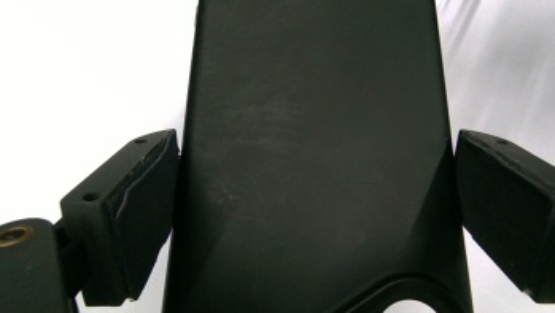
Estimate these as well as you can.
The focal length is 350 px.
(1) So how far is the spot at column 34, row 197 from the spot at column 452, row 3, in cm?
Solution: 33.1
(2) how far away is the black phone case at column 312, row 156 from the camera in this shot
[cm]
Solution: 8.8
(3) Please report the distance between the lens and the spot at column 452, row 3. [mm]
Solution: 271
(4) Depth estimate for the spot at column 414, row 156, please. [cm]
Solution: 8.8
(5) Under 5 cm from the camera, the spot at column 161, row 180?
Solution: no
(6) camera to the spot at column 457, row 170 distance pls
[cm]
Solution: 8.5
